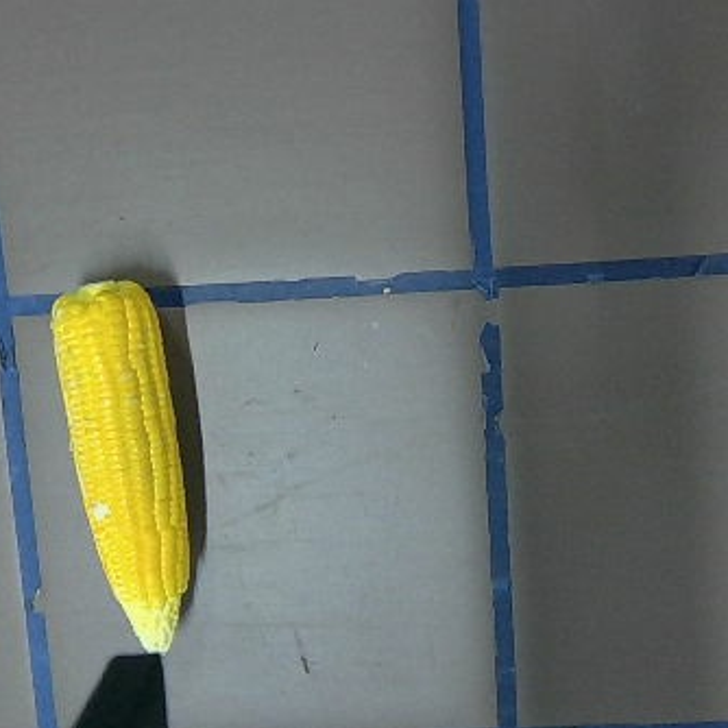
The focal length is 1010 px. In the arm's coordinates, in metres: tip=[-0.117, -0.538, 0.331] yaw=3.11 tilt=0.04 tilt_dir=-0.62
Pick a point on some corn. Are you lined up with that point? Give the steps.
Corn: pixel (107, 338)
Going straight down, the gripper lands at: (439, 361)
Offset right in the picture ≈ -0.153 m
Offset up in the picture ≈ 0.019 m
Picture right, in the arm's axes = (cos(yaw), sin(yaw)) = (cos(3.11), sin(3.11)) = (-1.000, 0.032)
Picture up, in the arm's axes = (-sin(yaw), cos(yaw)) = (-0.032, -1.000)
Move = offset right × picture right + offset up × picture up = -0.153 × (-1.000, 0.032) + 0.019 × (-0.032, -1.000) = (0.152, -0.024) m
New position = tip + move = (-0.117, -0.538) + (0.152, -0.024) = (0.035, -0.562) m
Length of the move = √(0.152² + (-0.024)²) = 0.154 m
Lined up (within 0.02 m)? 0.154 ≥ 0.02, so no
